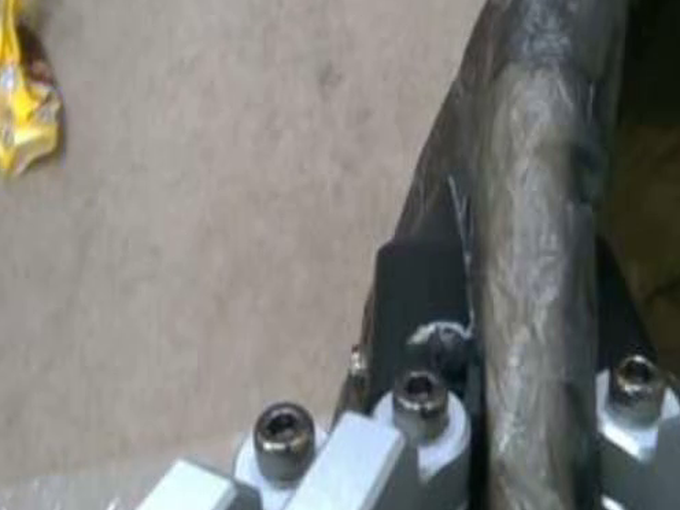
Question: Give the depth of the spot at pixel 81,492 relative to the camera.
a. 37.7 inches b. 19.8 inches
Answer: b. 19.8 inches

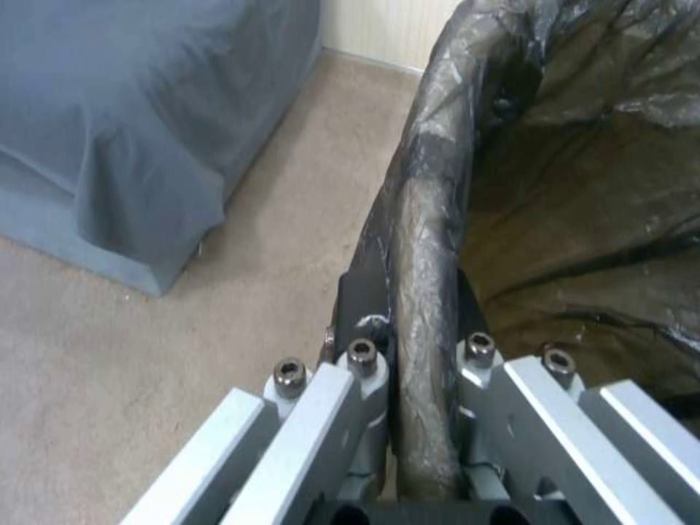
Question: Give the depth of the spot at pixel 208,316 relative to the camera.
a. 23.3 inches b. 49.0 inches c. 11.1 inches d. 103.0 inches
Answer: a. 23.3 inches

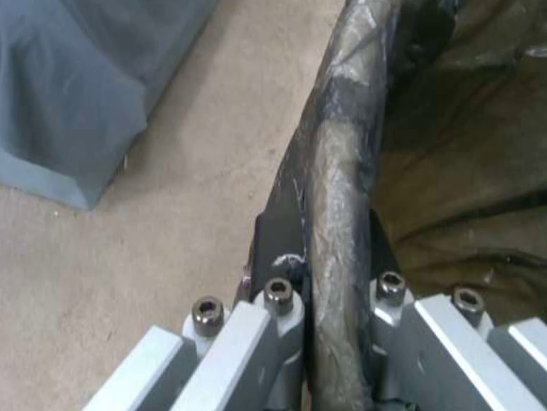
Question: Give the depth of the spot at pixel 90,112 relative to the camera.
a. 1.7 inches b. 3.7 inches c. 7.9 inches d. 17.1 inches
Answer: d. 17.1 inches

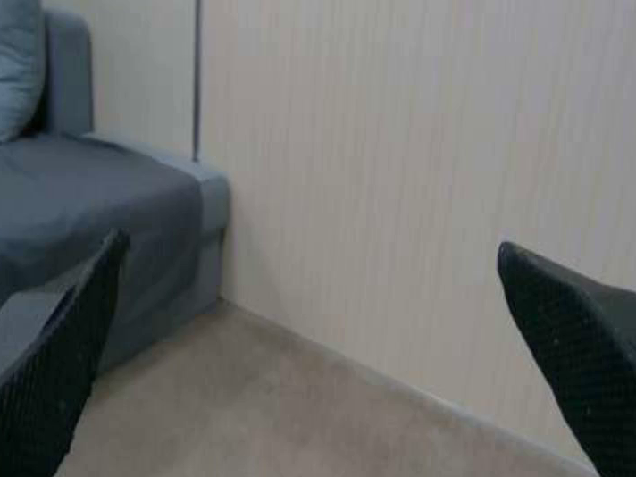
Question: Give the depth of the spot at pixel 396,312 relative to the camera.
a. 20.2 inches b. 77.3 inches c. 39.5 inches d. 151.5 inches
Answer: c. 39.5 inches

